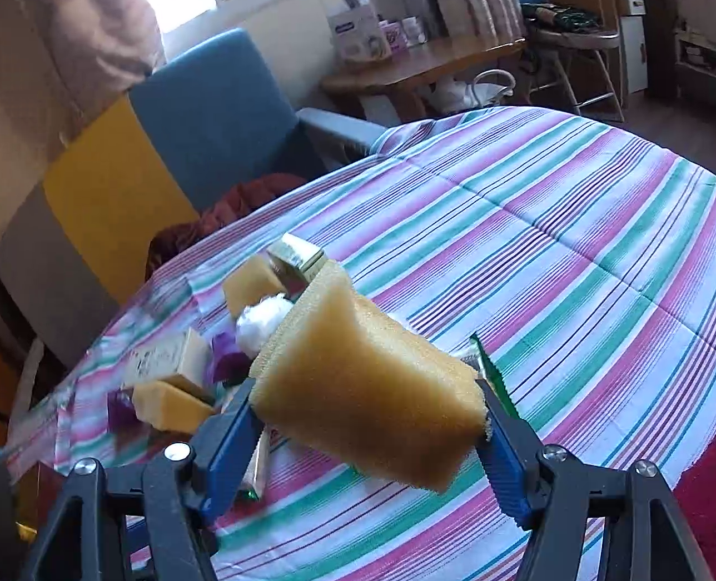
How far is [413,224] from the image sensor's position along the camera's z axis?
350 mm

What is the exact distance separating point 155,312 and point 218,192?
0.538 m

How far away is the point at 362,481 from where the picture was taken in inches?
7.60

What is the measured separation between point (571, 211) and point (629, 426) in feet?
0.689

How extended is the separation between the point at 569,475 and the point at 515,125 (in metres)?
0.500

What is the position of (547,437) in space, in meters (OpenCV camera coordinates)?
(0.111, 0.087, 0.166)

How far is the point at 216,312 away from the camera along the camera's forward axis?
0.375 meters

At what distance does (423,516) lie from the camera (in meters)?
0.164

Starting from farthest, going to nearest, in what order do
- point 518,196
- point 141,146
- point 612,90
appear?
point 612,90
point 141,146
point 518,196

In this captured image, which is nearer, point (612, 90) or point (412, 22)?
point (412, 22)

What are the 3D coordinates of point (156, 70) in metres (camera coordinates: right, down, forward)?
(-0.589, -0.639, 0.708)

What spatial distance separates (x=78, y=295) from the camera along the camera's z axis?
802 mm

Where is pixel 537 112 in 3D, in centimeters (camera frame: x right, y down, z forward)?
(28.3, -28.4, 43.4)

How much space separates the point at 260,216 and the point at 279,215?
0.125 ft

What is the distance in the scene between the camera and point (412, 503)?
0.563 ft

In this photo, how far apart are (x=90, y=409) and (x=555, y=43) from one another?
1.812m

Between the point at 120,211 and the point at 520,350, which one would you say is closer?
the point at 520,350

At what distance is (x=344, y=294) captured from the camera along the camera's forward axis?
0.311 feet

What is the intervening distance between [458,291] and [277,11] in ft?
4.071

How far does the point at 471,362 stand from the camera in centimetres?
19.3

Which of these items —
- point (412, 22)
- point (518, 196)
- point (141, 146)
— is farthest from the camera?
point (412, 22)

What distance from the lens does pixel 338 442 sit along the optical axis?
0.301 feet

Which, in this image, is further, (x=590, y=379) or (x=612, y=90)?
(x=612, y=90)
